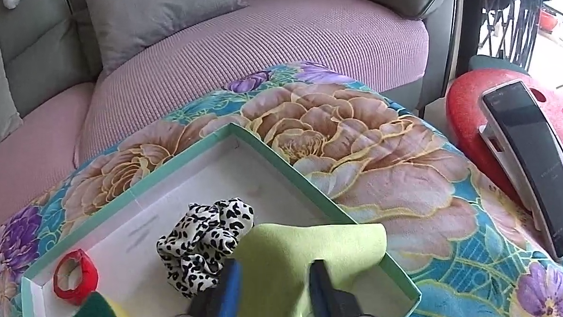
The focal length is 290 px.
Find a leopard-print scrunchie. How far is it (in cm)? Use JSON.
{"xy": [204, 236], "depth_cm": 19.8}
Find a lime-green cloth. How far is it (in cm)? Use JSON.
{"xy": [290, 283], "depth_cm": 12.3}
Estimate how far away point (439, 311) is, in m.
0.15
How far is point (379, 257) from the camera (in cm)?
16.1
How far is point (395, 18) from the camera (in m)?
0.54
